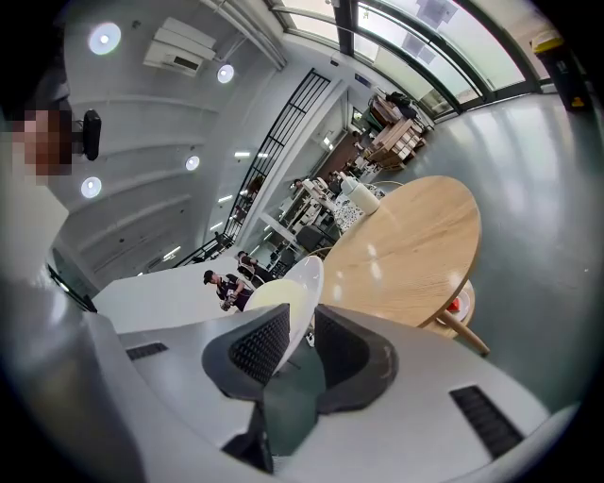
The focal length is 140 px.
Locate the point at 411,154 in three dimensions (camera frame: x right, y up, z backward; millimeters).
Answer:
(2136, 1589, -2154)

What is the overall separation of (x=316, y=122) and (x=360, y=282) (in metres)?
4.676

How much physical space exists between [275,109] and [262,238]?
4787 mm

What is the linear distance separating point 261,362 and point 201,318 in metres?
3.524

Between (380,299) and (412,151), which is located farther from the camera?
(412,151)

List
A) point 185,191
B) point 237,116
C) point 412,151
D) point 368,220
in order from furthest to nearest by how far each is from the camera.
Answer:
1. point 185,191
2. point 237,116
3. point 412,151
4. point 368,220

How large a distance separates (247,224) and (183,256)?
341.8 centimetres

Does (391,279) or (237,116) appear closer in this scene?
(391,279)

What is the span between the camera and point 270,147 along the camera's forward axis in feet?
14.574

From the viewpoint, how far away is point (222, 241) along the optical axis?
5990mm

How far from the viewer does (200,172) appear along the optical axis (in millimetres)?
4004

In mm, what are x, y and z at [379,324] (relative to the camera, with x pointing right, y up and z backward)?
(43, -50, -67)

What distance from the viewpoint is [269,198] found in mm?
4782

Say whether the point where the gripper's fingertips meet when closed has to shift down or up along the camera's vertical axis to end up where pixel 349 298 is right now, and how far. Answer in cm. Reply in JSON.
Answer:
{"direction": "down", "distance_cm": 10.0}

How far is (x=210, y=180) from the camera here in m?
4.502

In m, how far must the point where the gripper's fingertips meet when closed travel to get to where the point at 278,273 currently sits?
3.751

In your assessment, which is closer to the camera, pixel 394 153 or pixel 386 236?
pixel 386 236

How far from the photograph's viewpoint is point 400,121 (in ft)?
6.715

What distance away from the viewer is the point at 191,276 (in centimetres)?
291.9

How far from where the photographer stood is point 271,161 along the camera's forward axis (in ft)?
15.190

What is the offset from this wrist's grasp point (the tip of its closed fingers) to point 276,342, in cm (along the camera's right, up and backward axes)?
(-1.1, -2.2, 2.1)

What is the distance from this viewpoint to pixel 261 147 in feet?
14.387

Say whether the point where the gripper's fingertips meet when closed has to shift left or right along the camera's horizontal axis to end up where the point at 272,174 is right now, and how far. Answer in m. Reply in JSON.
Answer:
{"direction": "left", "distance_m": 0.967}

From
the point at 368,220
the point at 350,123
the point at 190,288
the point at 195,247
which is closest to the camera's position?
the point at 368,220

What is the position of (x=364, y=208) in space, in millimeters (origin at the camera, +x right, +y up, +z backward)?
(263, 116, -568)

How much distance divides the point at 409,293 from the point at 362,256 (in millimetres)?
218

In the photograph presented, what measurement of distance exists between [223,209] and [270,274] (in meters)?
4.284
